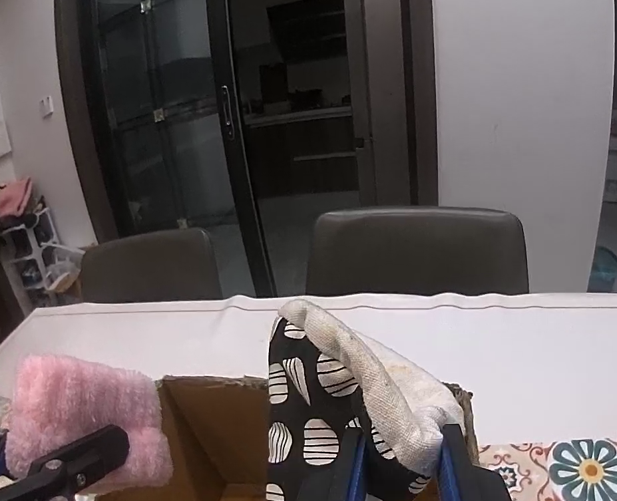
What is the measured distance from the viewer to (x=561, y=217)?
1256mm

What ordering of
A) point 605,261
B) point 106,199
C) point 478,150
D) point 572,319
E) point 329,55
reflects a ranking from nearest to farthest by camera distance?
point 572,319 < point 478,150 < point 605,261 < point 106,199 < point 329,55

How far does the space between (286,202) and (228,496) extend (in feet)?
11.19

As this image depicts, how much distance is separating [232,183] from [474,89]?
97.7cm

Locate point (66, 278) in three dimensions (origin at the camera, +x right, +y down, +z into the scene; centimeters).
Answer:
(-118.7, 7.0, 175.1)

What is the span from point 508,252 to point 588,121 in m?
0.87

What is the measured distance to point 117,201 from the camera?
6.206 feet

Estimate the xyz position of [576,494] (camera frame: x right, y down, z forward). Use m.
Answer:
(0.242, 0.221, 0.268)

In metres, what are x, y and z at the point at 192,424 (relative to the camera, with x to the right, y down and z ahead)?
(-0.106, 0.142, 0.323)

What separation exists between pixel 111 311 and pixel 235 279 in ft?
3.78

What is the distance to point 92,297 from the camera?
2.792ft

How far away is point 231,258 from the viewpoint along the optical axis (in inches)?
75.03

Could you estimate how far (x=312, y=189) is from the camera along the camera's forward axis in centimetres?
364.7

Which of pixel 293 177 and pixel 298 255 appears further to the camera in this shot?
pixel 293 177

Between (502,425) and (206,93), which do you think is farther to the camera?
(206,93)

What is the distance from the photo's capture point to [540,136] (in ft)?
3.84

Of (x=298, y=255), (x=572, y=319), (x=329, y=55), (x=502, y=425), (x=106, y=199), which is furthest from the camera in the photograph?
(x=329, y=55)

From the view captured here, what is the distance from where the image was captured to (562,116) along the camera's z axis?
1.12m

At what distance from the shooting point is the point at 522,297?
57.7cm

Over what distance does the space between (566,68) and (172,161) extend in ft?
5.13

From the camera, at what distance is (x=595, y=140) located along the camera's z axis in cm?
110.6

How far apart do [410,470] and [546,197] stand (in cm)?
141.2

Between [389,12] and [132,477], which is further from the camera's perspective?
[389,12]
